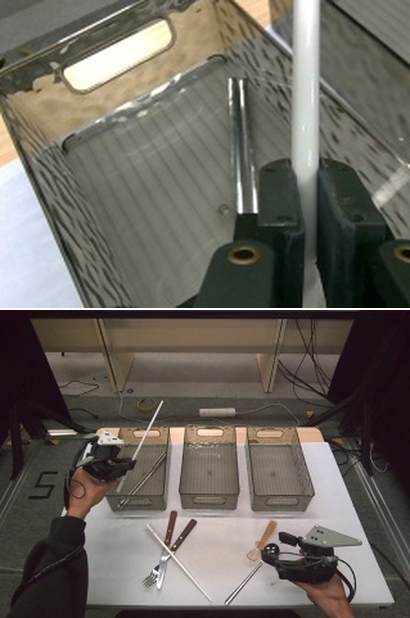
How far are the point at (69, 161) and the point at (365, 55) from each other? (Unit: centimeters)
22.3 centimetres.
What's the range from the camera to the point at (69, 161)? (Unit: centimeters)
31.4 centimetres.
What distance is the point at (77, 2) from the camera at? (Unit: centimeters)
158.7 centimetres.
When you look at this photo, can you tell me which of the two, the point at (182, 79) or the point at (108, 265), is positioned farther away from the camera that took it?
The point at (182, 79).
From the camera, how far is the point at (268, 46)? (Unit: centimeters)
24.1 centimetres.
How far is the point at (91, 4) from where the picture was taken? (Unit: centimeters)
156.4 centimetres.
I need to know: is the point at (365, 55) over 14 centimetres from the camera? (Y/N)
Y.
